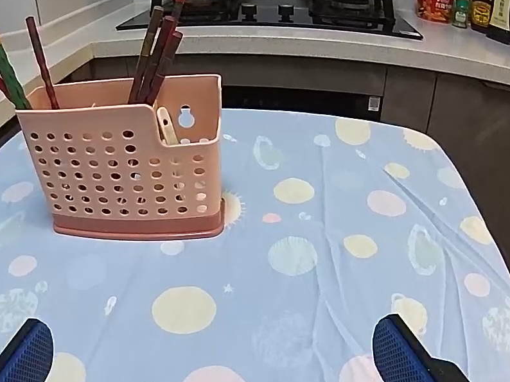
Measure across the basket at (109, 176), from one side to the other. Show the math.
Physical span ≈ 15.9 cm
Opposite edges: (118, 79), (124, 239)
Span in the image = √((124 − 118)² + (239 − 79)²) = 160 px
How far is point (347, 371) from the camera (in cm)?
26.8
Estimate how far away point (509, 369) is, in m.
0.245
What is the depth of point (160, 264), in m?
0.367
